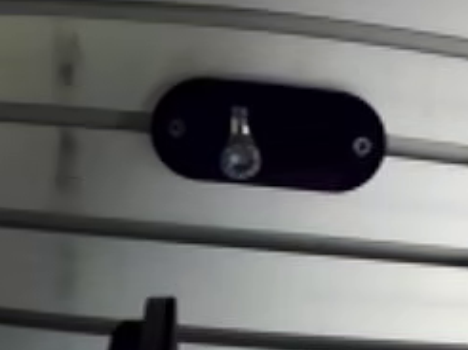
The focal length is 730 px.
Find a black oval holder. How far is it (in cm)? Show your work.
Pixel: (314, 126)
Endpoints: (153, 124), (384, 145)
Size in the image = sqrt((384 - 153)**2 + (145 - 124)**2) = 232 px
Actual size ~ 10.3 cm
Distance from the camera = focal length * actual size / size in the image = 730 * 10.3 / 232 = 32.4 cm
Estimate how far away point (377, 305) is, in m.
0.349
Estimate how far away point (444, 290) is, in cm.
34.7
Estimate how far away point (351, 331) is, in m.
0.352
